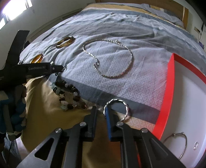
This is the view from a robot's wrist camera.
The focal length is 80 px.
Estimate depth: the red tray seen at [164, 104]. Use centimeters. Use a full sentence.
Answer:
The distance between the lens and the red tray seen at [164, 104] is 9.0cm.
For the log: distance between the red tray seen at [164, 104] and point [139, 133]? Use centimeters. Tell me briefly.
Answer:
The red tray seen at [164, 104] and point [139, 133] are 6.5cm apart.
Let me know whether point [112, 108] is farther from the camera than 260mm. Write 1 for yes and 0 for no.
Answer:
0
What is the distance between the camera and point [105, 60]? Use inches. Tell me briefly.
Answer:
In this image, the depth of point [105, 60] is roughly 6.3in.
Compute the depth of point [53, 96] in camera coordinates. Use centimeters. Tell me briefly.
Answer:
The z-distance from the camera to point [53, 96] is 13.2cm.
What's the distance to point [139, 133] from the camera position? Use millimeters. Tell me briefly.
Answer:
Point [139, 133] sits 62mm from the camera.
